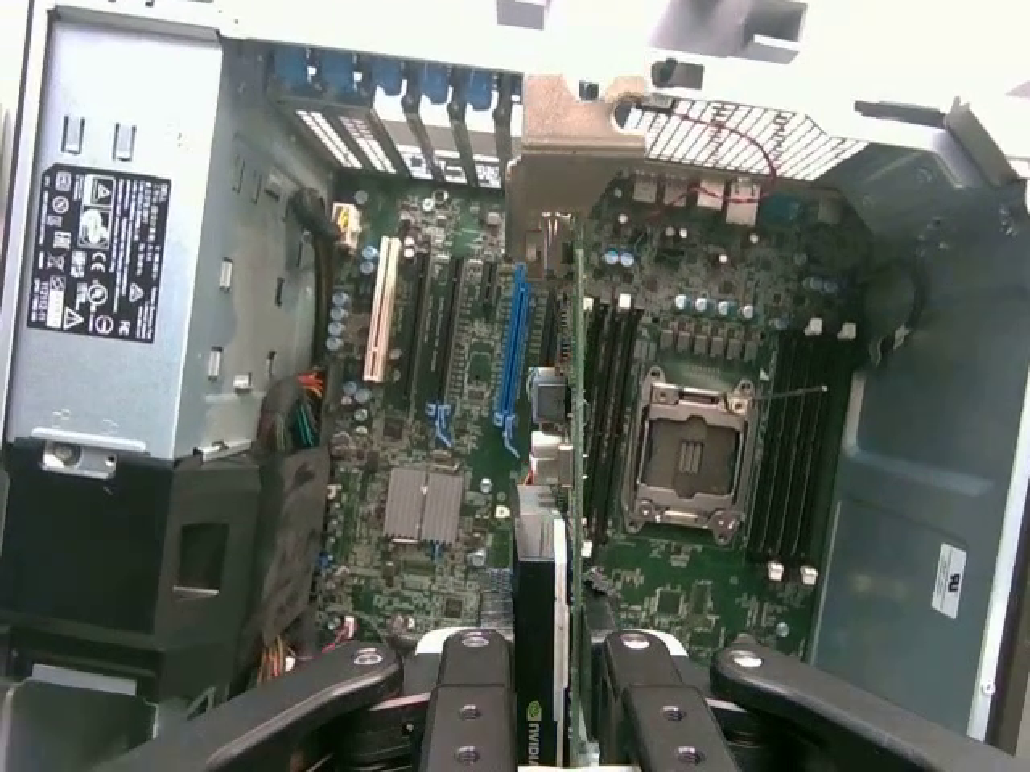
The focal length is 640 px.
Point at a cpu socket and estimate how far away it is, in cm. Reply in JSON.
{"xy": [691, 451], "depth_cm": 38.6}
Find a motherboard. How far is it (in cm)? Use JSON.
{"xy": [435, 404], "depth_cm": 38.0}
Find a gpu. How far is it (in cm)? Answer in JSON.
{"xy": [538, 610], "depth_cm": 12.2}
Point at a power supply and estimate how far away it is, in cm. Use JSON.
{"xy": [121, 274], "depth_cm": 24.3}
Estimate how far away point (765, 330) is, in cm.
38.5
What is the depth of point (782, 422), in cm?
38.6
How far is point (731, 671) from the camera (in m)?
0.094
